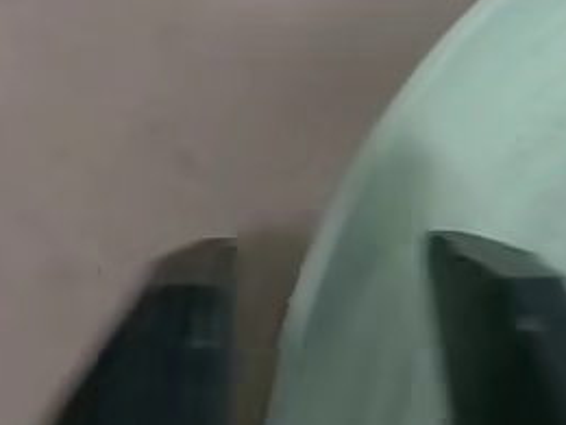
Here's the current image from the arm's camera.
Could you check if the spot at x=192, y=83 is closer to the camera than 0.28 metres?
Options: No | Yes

Yes

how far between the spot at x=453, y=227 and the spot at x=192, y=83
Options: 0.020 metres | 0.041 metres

0.041 metres

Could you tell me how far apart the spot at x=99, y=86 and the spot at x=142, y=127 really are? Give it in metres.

0.009 metres.

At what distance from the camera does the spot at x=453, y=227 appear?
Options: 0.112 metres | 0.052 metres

0.112 metres

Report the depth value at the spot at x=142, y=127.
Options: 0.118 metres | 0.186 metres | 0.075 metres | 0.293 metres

0.118 metres

